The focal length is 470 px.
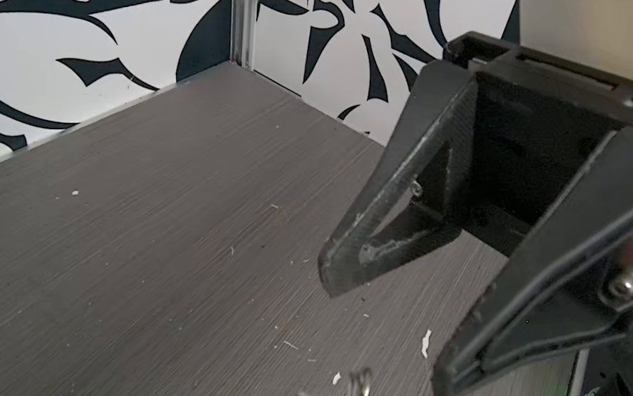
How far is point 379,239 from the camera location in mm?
154

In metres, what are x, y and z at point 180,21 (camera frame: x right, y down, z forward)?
(-0.229, -0.285, 0.810)

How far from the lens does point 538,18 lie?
0.476 feet

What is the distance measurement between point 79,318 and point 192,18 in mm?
532

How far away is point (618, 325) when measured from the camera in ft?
0.472

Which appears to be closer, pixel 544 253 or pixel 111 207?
pixel 544 253

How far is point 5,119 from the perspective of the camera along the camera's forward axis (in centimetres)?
64.8

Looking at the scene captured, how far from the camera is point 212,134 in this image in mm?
738

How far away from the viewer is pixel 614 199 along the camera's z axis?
11.1 cm

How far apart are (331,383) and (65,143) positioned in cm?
48.2

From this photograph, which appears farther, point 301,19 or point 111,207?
point 301,19

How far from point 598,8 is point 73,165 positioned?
65.6cm

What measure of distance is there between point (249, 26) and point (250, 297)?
1.864 ft

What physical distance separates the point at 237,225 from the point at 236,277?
0.264 feet

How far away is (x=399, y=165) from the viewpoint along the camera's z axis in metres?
0.142

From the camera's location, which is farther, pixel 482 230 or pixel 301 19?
pixel 301 19

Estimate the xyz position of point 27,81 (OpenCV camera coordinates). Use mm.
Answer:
(-383, -147, 649)

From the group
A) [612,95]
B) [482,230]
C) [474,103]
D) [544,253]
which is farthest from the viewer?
[482,230]

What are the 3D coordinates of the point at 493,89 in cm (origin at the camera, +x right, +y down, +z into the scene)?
(5.9, -3.3, 14.9)

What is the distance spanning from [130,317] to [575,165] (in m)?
0.460

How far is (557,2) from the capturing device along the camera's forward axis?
13.6cm

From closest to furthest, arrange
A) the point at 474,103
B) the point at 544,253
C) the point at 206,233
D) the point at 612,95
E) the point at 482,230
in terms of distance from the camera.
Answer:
1. the point at 544,253
2. the point at 612,95
3. the point at 474,103
4. the point at 482,230
5. the point at 206,233

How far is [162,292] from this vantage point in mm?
521
